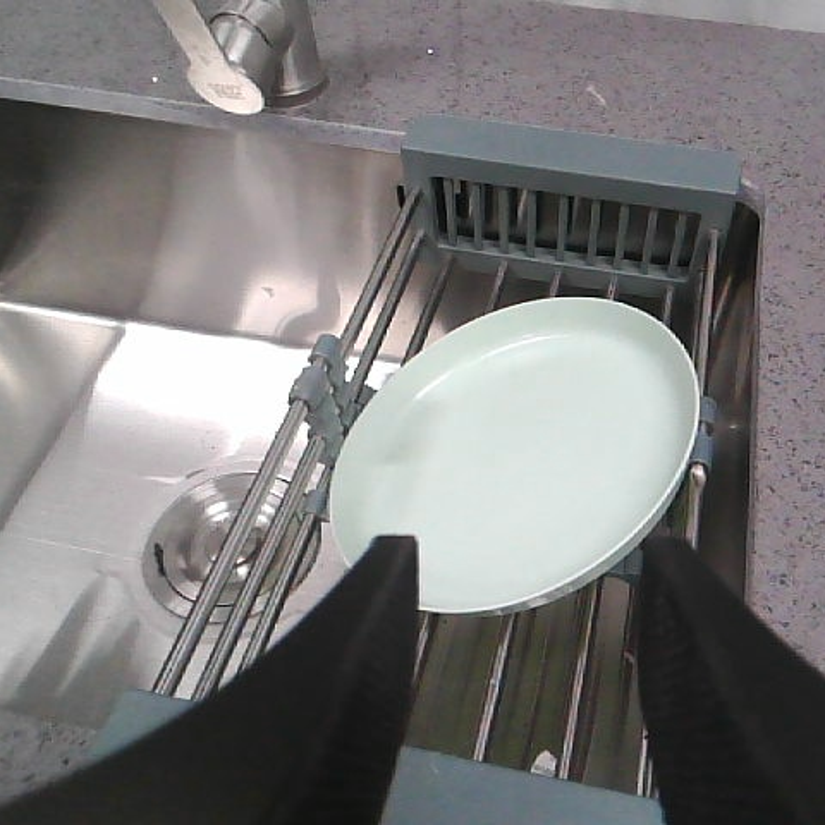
[INFO] the drying rack L/R of the gripper: right
[INFO] camera-to-drying rack distance: 467 mm
[INFO] nearest to tool tip (the plate vs the steel faucet): the plate
